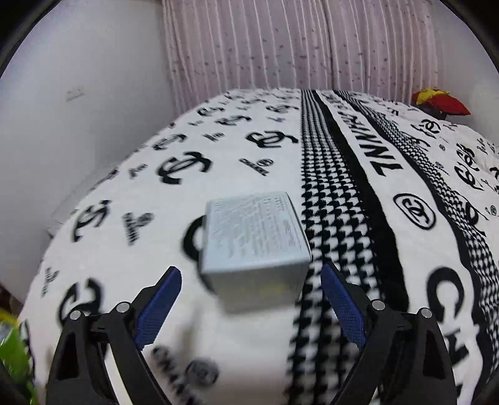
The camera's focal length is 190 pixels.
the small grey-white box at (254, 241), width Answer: 6.1 cm
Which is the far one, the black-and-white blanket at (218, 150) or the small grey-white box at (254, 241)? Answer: The black-and-white blanket
